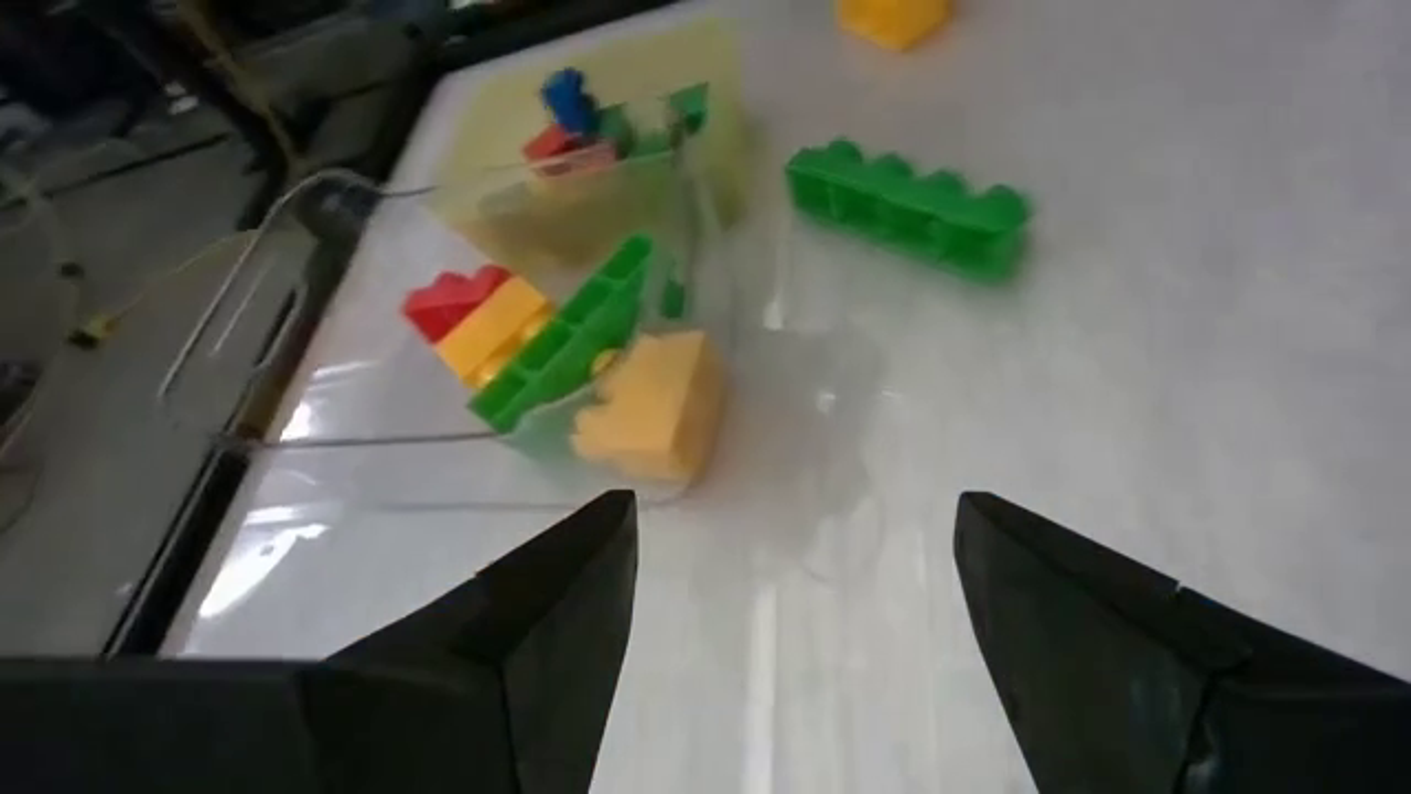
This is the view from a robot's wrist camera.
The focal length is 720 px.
<question>Is the chunky orange block seen at (644, 433)'s width under 10 centimetres?
a. No
b. Yes</question>
<answer>b</answer>
<question>What's the length of the vector from the small blue block seen at (569, 102) to the small green block seen at (918, 212)?
a. 24.9 centimetres
b. 3.7 centimetres
c. 13.2 centimetres
d. 7.0 centimetres</question>
<answer>a</answer>
<question>The small blue block seen at (569, 102) and the small green block seen at (918, 212): which is further from the camera?
a. the small blue block
b. the small green block</question>
<answer>a</answer>
